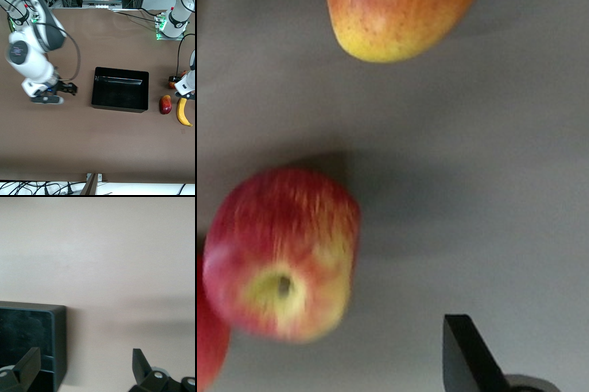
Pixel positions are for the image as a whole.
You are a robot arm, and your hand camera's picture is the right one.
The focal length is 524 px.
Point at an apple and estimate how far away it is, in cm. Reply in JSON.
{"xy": [282, 253], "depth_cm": 20.5}
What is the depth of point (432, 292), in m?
0.292
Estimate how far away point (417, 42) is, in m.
0.182
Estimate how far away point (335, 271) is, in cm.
20.9
